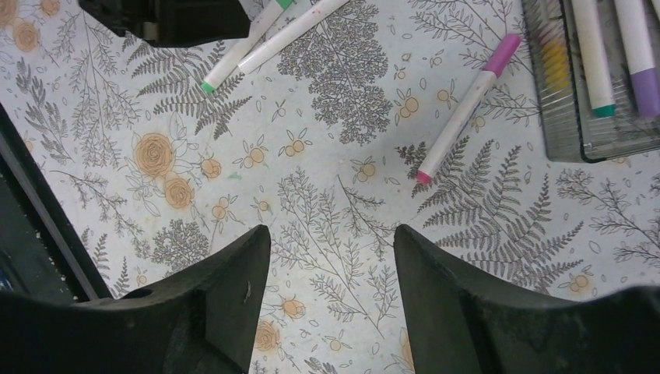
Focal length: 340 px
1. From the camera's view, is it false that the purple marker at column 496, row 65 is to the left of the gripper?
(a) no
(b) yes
b
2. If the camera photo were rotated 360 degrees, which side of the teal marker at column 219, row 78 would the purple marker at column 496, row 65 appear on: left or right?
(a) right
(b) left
a
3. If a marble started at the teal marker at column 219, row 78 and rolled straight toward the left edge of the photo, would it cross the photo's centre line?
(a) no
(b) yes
a
